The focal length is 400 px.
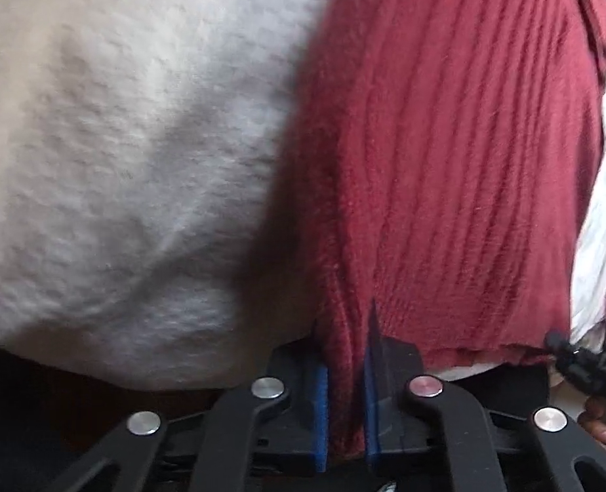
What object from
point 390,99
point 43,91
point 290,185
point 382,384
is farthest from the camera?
point 390,99

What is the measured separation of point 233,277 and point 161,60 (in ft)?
0.217

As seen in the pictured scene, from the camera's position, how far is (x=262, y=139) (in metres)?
0.106

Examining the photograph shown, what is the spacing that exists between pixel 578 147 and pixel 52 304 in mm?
420

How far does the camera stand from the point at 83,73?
0.225 ft

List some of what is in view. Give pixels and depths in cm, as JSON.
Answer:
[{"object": "dark red ribbed knit garment", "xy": [462, 126], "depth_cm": 16.9}, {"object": "white fleecy bed cover", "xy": [68, 54], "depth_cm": 6.4}]

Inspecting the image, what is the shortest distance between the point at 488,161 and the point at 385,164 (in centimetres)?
8.1

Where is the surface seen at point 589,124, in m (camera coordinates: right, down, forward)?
(0.298, -0.121, 0.326)

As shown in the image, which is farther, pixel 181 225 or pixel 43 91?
pixel 181 225

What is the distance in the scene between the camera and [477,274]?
0.212 metres

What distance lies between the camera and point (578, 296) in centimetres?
52.0

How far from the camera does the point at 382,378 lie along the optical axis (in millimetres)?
91

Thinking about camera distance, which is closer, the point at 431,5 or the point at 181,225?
the point at 181,225

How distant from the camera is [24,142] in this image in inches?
2.64

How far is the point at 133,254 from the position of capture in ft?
0.321

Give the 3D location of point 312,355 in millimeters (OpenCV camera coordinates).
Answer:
(2, 29, 102)

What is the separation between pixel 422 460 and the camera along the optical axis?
70mm

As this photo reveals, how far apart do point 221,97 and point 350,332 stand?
0.223ft
